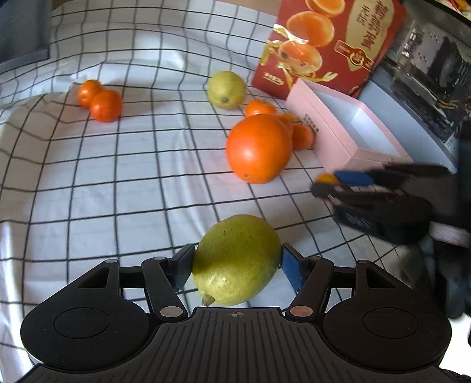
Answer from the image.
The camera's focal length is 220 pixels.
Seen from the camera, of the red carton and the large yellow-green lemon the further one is the red carton.
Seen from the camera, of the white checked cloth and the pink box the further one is the pink box.
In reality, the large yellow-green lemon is 5.7 centimeters wide.
